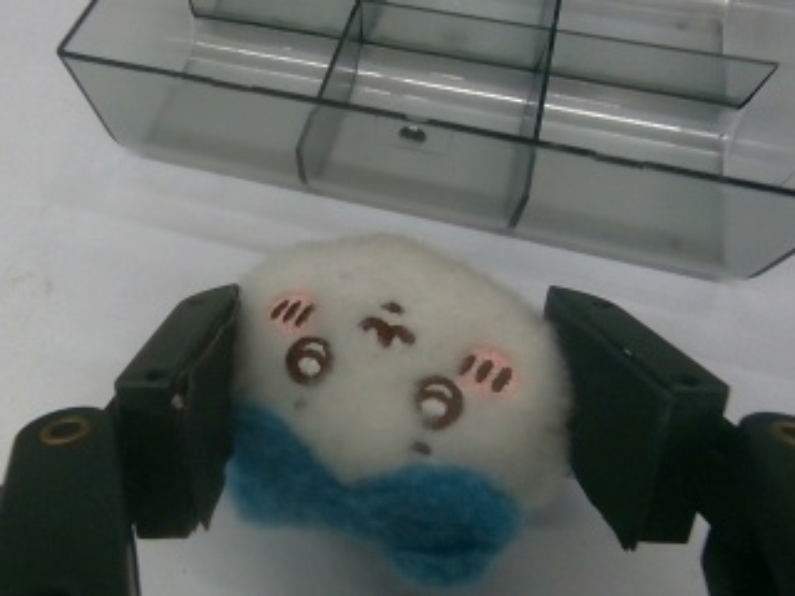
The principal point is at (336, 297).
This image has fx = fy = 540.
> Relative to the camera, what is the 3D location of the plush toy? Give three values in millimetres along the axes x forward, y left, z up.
72, -9, -12
